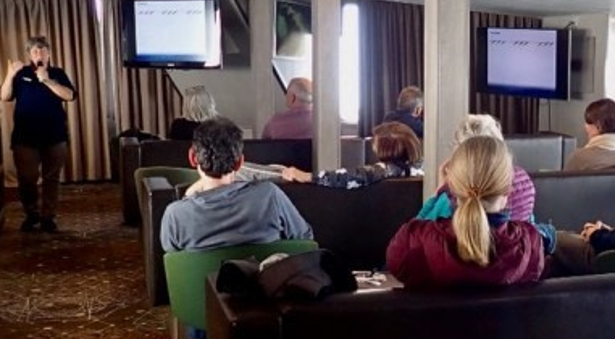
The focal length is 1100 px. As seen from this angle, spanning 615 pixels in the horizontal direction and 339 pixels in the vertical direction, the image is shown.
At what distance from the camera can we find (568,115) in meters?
12.8

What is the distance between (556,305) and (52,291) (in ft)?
16.3

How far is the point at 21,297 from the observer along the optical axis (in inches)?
288

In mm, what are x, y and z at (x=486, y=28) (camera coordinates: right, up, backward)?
(1983, 1564, -12184)

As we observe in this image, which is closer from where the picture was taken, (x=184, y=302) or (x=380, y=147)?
(x=184, y=302)

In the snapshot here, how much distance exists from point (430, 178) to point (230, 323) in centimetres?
307

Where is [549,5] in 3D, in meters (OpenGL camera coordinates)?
(2.56, 1.74, -11.61)

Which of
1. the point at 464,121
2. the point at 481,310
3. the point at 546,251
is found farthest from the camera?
the point at 464,121

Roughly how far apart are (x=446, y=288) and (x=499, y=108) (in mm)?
11407

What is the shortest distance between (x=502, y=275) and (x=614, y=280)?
1.20ft

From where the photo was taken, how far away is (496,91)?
12.2 metres

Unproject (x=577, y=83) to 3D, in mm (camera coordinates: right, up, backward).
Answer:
(3100, 1004, -12538)

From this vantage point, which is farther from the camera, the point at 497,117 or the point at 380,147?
the point at 497,117

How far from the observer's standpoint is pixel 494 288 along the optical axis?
10.7ft

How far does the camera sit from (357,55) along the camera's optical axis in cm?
1358

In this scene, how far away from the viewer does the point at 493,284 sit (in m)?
3.27

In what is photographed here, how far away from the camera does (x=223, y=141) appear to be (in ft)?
16.2

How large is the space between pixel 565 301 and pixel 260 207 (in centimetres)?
180

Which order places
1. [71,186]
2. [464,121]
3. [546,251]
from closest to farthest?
[546,251], [464,121], [71,186]

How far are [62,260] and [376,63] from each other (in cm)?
607

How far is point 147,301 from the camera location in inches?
281

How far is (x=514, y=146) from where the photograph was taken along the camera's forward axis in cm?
927

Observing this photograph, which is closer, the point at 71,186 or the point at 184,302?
the point at 184,302
